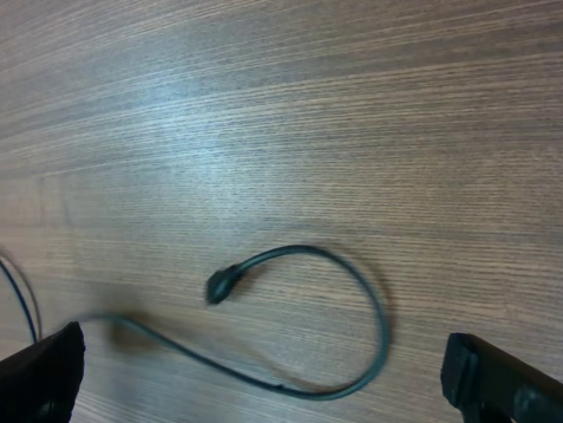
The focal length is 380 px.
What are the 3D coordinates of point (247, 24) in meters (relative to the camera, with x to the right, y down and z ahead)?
(-0.024, -0.129, 0.262)

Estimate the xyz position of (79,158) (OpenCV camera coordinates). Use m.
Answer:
(-0.186, -0.049, 0.346)

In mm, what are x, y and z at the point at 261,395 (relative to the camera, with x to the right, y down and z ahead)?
(-16, 143, 297)

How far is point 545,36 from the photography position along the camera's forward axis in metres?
0.197

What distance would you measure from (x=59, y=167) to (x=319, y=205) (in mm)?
262

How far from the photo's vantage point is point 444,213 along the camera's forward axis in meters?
0.227

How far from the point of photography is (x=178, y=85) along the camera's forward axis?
0.955 feet

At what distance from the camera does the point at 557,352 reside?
0.213 m

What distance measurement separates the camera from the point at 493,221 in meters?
0.218

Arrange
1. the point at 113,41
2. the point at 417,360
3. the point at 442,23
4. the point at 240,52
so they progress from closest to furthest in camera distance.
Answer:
the point at 442,23
the point at 417,360
the point at 240,52
the point at 113,41

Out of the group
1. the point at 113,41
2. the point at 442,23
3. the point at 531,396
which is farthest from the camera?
the point at 113,41

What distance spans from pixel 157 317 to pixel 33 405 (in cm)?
26.8

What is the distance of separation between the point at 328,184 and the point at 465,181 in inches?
3.18

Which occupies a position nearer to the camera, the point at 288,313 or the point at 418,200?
the point at 418,200

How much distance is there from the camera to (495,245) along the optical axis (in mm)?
219

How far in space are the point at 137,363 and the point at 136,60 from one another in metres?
0.267

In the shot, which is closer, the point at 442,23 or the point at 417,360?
the point at 442,23

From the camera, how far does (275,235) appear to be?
0.274 metres

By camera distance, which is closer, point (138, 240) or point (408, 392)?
point (408, 392)

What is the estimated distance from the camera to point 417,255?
0.777ft

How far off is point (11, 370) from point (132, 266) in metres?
0.281

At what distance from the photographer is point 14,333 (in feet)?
1.400

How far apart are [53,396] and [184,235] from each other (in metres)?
0.230
